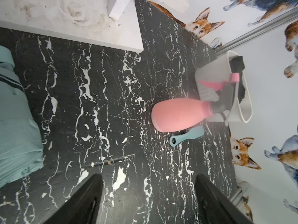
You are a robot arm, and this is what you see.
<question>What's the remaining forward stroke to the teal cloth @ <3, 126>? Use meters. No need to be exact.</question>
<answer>Approximately 0.05 m.</answer>
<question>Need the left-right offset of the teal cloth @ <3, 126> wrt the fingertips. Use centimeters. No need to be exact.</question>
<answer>16 cm to the left.</answer>
